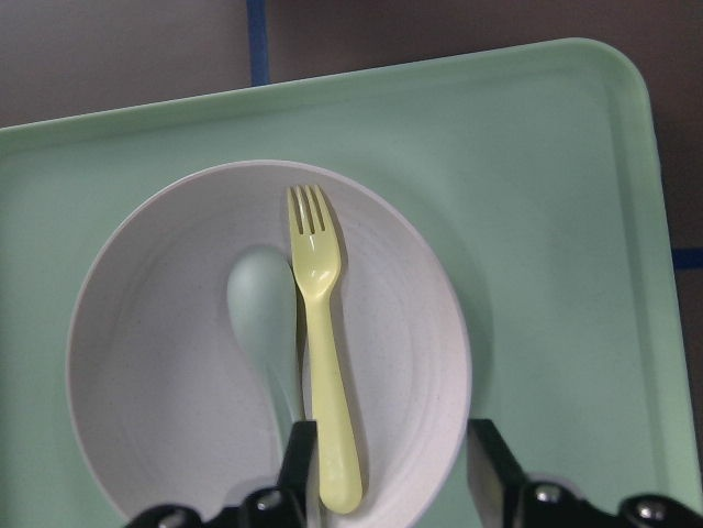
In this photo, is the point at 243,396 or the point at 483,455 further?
the point at 243,396

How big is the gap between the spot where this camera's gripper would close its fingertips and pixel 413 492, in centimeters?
8.5

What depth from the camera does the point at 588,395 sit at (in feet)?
0.792

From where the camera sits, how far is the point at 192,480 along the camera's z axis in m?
0.265

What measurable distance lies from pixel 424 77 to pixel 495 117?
4.2cm

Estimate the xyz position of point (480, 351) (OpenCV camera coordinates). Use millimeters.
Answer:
(63, 42, 250)

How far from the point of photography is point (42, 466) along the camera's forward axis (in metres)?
0.279

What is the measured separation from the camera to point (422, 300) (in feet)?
0.800

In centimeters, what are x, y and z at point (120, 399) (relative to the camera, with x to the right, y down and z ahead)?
(-12.0, 6.9, 26.2)

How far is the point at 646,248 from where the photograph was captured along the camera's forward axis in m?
0.240

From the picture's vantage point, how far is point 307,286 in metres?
0.254

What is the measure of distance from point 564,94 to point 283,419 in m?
0.213

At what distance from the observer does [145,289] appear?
26.5 centimetres

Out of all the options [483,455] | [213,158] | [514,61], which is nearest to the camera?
[483,455]

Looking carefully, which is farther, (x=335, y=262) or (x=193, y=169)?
(x=193, y=169)

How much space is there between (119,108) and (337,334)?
17.8 cm

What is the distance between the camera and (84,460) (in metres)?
0.276

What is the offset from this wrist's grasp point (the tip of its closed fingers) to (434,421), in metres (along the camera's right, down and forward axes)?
(0.025, 0.014, 0.075)

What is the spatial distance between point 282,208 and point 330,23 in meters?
0.104

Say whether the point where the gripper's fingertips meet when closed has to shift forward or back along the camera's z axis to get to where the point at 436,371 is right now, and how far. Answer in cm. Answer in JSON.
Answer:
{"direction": "forward", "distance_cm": 8.1}

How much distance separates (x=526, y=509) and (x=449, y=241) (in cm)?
15.5

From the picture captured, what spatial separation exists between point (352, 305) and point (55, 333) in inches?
6.63

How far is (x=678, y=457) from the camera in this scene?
0.754ft

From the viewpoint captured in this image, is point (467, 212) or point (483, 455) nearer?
point (483, 455)

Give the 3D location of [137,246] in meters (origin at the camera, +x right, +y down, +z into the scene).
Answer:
(-0.109, -0.010, 0.259)

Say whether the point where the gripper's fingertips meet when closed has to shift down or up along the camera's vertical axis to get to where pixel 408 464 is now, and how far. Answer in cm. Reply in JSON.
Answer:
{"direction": "down", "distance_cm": 3.6}

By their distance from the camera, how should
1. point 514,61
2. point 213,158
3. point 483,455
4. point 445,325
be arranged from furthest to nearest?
point 213,158 > point 514,61 > point 445,325 > point 483,455
